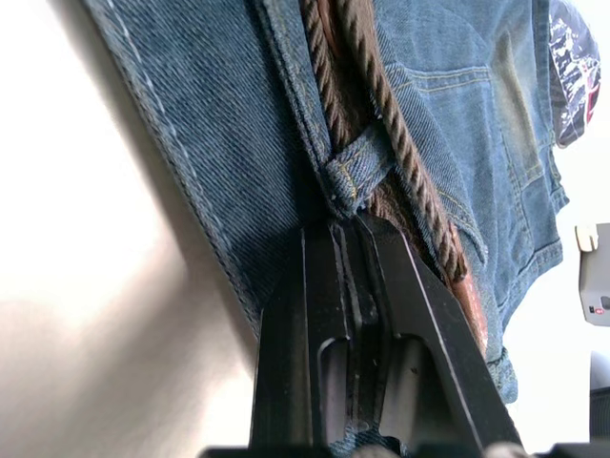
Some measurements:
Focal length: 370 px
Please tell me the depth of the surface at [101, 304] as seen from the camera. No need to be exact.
3 inches

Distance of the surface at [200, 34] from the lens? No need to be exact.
3 inches

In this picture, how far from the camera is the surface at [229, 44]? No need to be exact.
3 inches

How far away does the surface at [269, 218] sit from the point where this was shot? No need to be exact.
4 inches

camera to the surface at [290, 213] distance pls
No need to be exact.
4 inches

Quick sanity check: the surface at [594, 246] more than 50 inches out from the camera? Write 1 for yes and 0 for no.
0

